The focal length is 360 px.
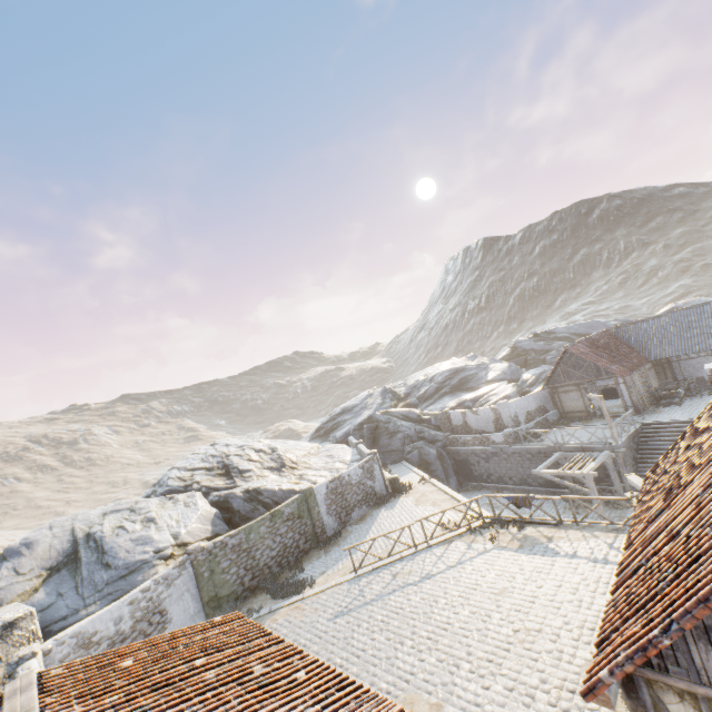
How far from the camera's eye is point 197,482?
24406mm

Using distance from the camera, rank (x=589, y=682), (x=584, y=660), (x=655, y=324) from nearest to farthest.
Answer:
(x=589, y=682) < (x=584, y=660) < (x=655, y=324)

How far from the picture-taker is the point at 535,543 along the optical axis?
1399cm

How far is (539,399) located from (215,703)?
29.7 m

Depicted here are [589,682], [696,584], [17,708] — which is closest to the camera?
[696,584]

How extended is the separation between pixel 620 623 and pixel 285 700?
5.39 m

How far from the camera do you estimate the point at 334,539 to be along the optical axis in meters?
20.1

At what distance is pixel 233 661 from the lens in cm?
722

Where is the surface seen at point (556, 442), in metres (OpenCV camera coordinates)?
(13.54, 5.81, 24.00)

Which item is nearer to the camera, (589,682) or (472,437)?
(589,682)

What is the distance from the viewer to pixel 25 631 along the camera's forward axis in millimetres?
12242

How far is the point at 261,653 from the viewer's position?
294 inches

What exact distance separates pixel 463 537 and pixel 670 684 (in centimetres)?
1196

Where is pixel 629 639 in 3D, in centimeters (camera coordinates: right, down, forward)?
(371, 384, 483)

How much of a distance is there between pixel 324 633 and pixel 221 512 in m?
11.0

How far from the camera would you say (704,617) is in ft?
14.5

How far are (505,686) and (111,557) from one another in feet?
53.1

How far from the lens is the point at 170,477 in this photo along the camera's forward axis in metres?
25.3

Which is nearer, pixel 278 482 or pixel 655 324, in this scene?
pixel 278 482

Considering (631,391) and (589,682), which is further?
(631,391)

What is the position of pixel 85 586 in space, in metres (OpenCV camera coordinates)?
(-11.29, 9.62, 14.84)

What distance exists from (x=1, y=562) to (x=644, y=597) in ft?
77.0

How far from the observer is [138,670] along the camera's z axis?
275 inches
